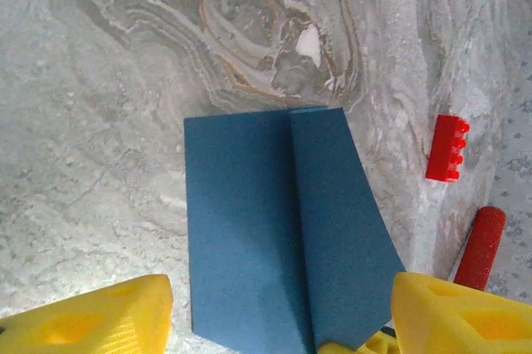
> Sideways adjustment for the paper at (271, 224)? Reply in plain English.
For the paper at (271, 224): 4 mm left.
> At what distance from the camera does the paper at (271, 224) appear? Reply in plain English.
I'd estimate 180 mm.
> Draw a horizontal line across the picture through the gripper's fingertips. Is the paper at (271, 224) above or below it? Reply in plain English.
In the picture, the paper at (271, 224) is above the gripper's fingertips.
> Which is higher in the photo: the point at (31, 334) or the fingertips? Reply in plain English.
The fingertips are higher in the photo.
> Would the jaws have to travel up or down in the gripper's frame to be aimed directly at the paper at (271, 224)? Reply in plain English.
It's down.
